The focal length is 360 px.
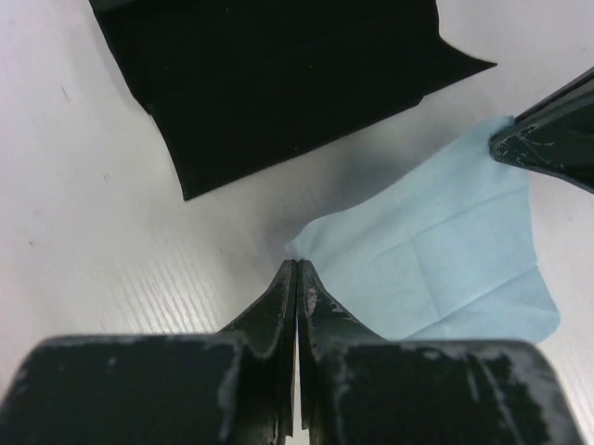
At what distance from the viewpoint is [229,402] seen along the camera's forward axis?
3.1 cm

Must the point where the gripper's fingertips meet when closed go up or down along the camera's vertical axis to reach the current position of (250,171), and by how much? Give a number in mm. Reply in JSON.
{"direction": "up", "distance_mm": 39}

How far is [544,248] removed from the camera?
20.3cm

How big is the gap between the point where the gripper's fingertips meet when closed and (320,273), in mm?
25

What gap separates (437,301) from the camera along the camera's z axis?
187 mm

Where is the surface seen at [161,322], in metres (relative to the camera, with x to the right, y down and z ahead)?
(-0.066, 0.047, 0.168)

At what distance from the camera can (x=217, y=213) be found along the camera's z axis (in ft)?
0.57

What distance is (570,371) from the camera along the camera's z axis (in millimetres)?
201

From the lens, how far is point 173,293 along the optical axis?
6.68 inches

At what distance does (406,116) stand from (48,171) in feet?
0.58

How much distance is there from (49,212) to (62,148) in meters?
0.03

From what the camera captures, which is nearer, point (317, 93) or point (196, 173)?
point (196, 173)

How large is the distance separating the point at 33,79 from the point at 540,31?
0.27 m

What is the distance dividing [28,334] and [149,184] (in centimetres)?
8.4

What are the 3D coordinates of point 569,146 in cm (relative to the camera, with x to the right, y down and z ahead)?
(9.8, -2.8, 13.2)

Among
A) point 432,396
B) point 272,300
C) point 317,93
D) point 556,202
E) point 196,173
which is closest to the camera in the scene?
point 432,396

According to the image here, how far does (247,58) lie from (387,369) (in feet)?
0.56

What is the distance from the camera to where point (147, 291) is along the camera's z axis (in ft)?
0.55

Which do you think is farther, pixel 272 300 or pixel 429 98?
pixel 429 98

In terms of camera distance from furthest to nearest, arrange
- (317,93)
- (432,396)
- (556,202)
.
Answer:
(556,202) > (317,93) > (432,396)

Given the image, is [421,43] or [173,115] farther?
[421,43]

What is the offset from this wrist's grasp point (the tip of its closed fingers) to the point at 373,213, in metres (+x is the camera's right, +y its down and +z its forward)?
(0.035, -0.023, 0.018)

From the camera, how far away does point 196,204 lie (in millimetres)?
174

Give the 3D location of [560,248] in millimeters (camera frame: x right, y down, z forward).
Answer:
(147, 16, 204)

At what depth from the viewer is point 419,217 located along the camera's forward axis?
0.18 meters

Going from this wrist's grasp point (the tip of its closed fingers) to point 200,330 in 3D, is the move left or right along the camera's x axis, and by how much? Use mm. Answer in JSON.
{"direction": "left", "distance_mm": 46}

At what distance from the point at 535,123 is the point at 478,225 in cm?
6.8
